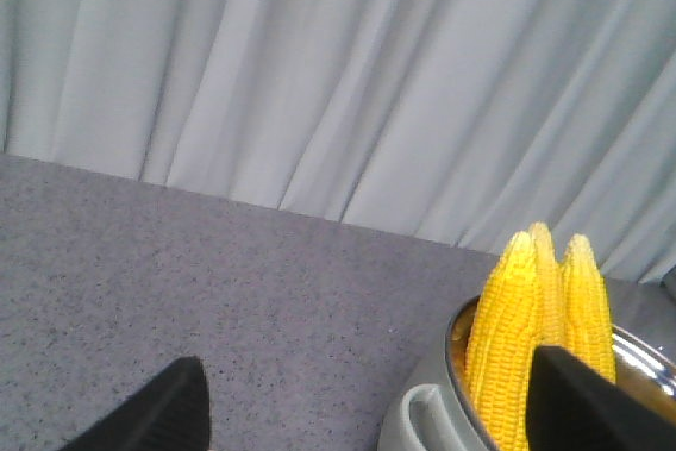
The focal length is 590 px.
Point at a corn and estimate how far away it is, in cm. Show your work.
Location: (588, 315)
Edge pixels: (565, 310), (608, 307)
Apparent span = sqrt((608 - 565)^2 + (310 - 307)^2) = 43 px
Real span ≈ 3.2 cm
Distance from the camera = focal length * real span / apparent span = 590 * 3.2 / 43 = 43.9 cm
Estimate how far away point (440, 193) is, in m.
0.776
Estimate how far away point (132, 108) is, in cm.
60.8
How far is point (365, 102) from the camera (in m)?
0.670
